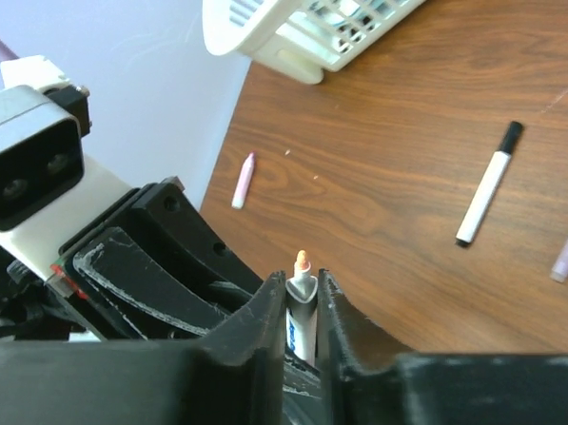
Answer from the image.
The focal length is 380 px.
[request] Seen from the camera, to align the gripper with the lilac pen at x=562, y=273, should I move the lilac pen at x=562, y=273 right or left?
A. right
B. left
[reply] B
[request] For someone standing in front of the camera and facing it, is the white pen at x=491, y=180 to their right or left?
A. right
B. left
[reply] B
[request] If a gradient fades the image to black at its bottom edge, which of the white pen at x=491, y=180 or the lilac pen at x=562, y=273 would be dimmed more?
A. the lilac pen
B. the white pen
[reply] A
